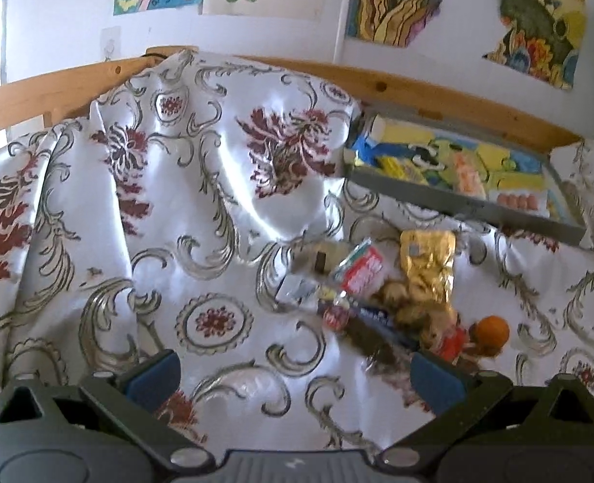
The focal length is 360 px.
What's the depth of the spot at (149,337) in this frame? Give it in centimetres. Tell me briefly. Answer: I'd estimate 25.2 centimetres.
Camera-wise, the spot at (205,350) or the spot at (222,206), which is closer? Tell me briefly. Answer: the spot at (205,350)
Distance from camera: which is greater, the spot at (463,8) or the spot at (61,237)? Tell me briefly. Answer: My answer is the spot at (463,8).
How far is it from the spot at (492,122) over to the spot at (205,350)? Give it in centimetres. Tell me briefly. Answer: Roughly 65.7 centimetres.
What's the 3D distance the spot at (494,20) to the spot at (61,237)? Give it in centimetres. Tell me briefly. Answer: They're about 81.1 centimetres apart.
What's the camera's distance to the spot at (492,122)? Give it in centimetres. Tell me briefly. Answer: Depth: 60.8 centimetres.
Give me the range from the camera to the spot at (494,20). Give it in centimetres. Tell me briefly. Answer: Estimated at 55.8 centimetres.
